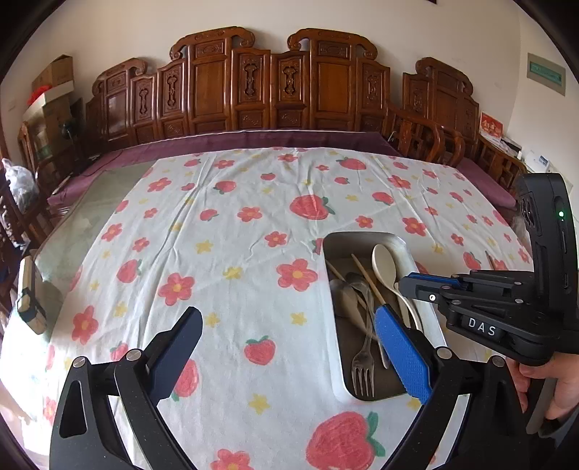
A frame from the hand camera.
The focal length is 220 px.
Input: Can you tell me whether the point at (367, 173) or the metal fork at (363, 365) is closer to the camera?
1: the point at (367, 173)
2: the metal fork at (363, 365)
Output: 2
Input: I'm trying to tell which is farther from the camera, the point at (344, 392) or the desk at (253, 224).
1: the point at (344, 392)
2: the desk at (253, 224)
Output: 2
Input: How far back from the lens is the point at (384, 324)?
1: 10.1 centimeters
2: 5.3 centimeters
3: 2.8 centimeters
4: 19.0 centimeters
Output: 1
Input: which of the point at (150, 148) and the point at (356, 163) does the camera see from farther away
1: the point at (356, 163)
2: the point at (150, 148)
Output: 2
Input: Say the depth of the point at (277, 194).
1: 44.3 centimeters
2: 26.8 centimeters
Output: 1
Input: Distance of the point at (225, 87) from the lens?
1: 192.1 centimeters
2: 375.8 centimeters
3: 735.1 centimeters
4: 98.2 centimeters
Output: 4
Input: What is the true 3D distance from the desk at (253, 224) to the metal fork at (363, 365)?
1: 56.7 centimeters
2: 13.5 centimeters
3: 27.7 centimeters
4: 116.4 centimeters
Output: 3
